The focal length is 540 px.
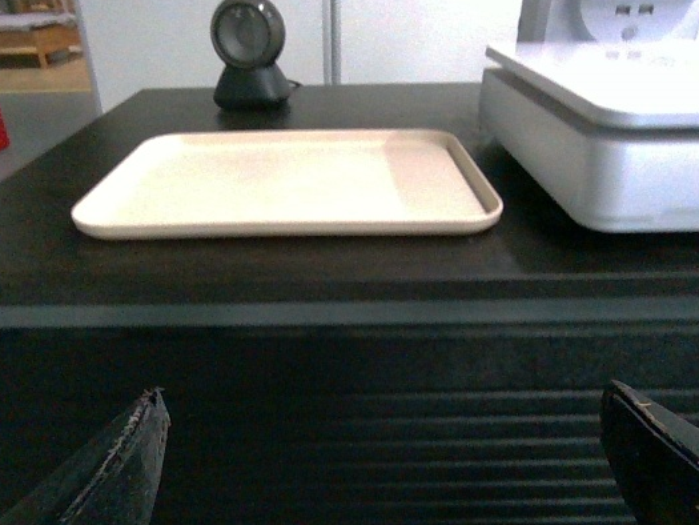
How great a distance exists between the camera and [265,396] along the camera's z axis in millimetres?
348

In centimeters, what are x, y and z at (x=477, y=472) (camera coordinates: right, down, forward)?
(9.2, 15.1, 38.1)

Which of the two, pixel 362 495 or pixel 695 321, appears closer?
pixel 695 321

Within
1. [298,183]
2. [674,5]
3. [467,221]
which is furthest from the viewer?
[674,5]

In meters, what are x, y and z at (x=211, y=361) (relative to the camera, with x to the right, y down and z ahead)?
(-0.089, 0.064, 0.339)

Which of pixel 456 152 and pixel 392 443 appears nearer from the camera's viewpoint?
pixel 392 443

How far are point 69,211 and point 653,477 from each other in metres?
0.437

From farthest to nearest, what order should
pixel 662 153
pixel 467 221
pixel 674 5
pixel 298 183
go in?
pixel 674 5
pixel 298 183
pixel 467 221
pixel 662 153

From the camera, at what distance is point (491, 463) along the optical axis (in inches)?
14.86

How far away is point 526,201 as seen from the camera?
41.7cm

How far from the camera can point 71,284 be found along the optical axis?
0.323 metres

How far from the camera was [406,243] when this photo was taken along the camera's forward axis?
0.362 metres

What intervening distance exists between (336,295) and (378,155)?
23.5cm

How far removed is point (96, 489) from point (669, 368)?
0.363m

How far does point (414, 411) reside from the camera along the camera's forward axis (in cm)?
35.6

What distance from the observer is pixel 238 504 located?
38.8 centimetres

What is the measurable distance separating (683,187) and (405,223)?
163 mm

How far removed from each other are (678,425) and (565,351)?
270 mm

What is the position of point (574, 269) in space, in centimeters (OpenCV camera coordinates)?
(13.4, 0.5, 32.3)

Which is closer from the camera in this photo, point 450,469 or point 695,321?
point 695,321

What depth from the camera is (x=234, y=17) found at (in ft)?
2.172

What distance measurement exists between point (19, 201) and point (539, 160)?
1.361 feet

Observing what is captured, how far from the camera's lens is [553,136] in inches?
14.73
